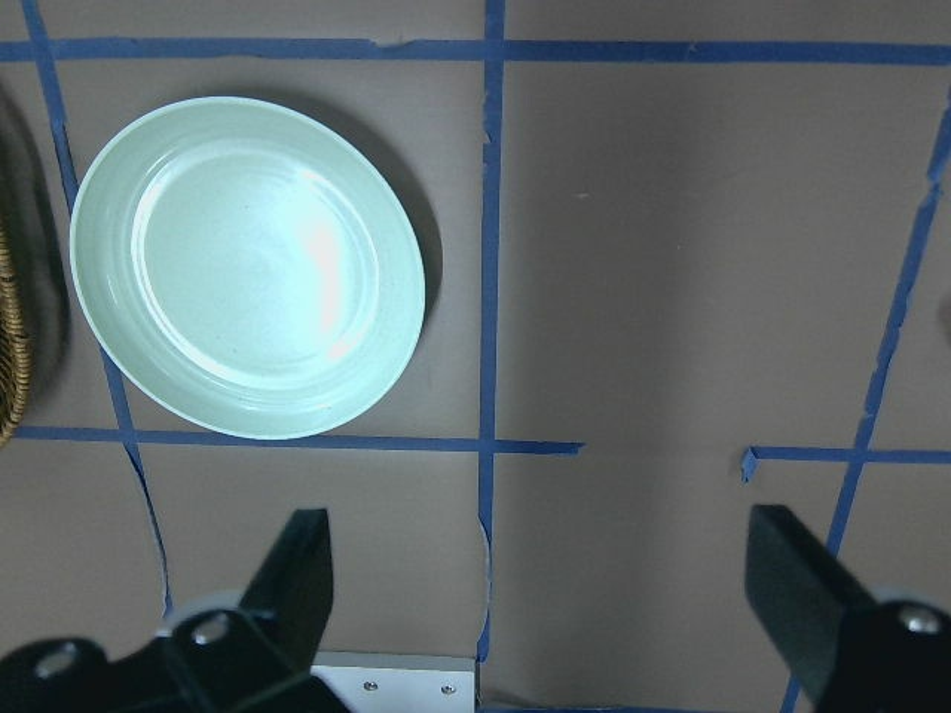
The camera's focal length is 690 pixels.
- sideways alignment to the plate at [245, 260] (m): left 0.156
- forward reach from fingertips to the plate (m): 0.250
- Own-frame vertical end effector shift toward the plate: up
